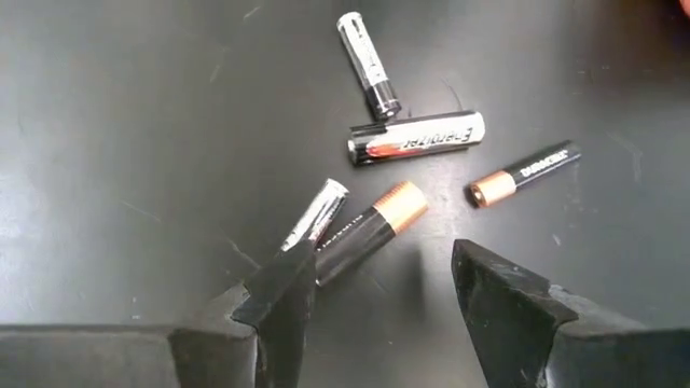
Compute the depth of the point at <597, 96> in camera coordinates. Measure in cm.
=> 14.8 cm
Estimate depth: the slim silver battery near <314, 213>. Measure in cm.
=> 13.0 cm
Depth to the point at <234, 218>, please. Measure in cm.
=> 13.5 cm
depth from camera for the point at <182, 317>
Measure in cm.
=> 12.9 cm
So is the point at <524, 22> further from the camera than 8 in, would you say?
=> no
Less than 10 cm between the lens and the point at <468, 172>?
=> no
